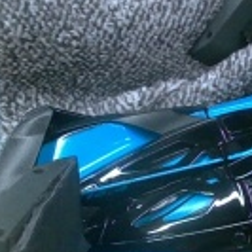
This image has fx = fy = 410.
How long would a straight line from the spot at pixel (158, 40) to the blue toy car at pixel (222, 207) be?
6.2 cm.

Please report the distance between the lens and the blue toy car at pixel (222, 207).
10.2 cm.

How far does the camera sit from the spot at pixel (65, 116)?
11.5 cm.

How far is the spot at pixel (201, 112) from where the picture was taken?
12.6 cm.

